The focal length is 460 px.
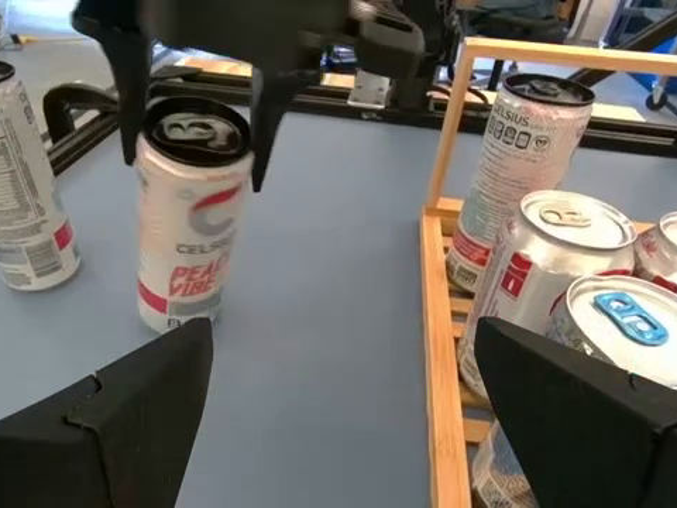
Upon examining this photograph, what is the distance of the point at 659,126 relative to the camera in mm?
690

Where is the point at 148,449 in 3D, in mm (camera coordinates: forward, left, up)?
(71, 31, -32)

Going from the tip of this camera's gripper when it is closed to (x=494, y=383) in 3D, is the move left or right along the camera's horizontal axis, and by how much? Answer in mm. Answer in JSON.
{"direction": "right", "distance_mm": 32}

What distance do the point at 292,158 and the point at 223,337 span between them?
0.955 feet

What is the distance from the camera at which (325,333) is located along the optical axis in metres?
0.34

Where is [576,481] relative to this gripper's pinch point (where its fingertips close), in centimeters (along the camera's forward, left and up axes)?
(-3.4, -3.7, -1.7)

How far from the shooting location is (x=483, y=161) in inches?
13.06

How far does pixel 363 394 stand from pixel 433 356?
52 millimetres

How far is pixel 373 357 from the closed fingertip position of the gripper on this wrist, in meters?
0.22

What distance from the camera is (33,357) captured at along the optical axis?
29.1cm

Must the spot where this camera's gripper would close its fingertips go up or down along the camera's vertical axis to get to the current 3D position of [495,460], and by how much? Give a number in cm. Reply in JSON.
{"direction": "down", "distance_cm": 8.0}

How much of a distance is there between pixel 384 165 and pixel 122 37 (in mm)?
396

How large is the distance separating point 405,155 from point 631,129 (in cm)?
34.7

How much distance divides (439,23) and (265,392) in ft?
1.67

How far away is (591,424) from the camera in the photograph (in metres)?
0.07

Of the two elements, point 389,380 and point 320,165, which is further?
point 320,165

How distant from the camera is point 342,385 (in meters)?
0.30

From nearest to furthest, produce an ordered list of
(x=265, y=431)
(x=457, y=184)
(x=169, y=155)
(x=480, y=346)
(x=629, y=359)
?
(x=480, y=346) < (x=629, y=359) < (x=169, y=155) < (x=265, y=431) < (x=457, y=184)

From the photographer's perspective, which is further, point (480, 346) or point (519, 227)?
point (519, 227)

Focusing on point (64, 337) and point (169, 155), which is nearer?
point (169, 155)

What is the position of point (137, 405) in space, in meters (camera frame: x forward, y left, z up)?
(0.067, 0.031, -0.023)

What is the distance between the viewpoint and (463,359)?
30.2 centimetres

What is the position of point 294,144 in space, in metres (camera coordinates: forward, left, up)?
(0.583, 0.058, 0.140)

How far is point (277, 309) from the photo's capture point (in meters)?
0.35

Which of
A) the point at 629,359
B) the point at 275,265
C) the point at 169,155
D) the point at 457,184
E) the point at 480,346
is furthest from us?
the point at 457,184

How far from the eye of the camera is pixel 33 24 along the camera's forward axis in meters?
3.53

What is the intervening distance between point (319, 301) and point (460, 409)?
0.14m
